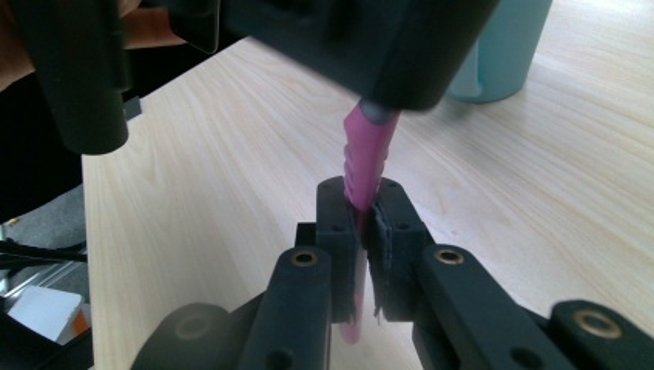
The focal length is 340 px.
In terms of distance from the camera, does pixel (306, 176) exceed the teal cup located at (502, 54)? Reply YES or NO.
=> YES.
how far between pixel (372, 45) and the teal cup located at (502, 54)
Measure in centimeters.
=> About 20.6 cm apart.
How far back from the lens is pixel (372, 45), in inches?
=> I'd say 2.2 in.
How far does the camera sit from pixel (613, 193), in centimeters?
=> Around 18.8 cm.
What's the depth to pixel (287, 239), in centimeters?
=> 23.3 cm, roughly.
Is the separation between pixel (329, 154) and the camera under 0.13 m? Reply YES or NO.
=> NO.
